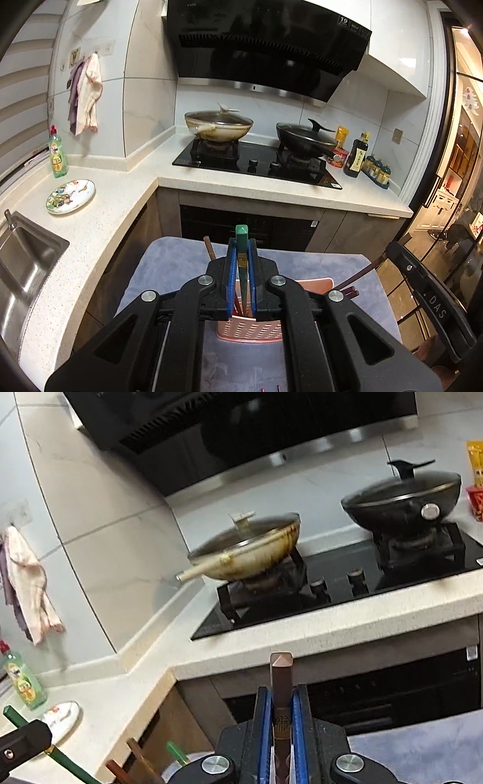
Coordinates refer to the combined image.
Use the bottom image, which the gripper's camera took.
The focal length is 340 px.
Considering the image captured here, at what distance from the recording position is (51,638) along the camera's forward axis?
86.5 centimetres

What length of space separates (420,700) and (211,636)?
0.510 meters

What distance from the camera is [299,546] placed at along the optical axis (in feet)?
3.807

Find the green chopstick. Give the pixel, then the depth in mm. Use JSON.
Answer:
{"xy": [71, 767], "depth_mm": 180}

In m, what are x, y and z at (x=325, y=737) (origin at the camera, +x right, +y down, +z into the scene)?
(0.023, 0.042, 0.088)

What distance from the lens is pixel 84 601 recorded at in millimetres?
773

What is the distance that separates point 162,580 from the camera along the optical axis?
3.548ft

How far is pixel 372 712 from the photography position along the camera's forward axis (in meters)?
0.689

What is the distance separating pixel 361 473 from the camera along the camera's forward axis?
3.392 ft

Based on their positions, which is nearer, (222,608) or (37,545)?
(37,545)

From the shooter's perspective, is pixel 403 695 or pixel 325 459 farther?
pixel 325 459

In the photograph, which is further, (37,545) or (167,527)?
(167,527)

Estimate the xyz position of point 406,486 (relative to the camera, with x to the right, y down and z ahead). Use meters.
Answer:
(0.365, -0.236, 0.688)

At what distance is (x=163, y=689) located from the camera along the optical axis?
720mm

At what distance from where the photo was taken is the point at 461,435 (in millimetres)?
881

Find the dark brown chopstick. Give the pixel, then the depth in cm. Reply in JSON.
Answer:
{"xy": [281, 684], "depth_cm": 10.6}

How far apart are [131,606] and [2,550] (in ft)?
1.347

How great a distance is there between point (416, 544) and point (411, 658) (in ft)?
1.049

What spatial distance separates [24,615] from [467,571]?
3.421 feet
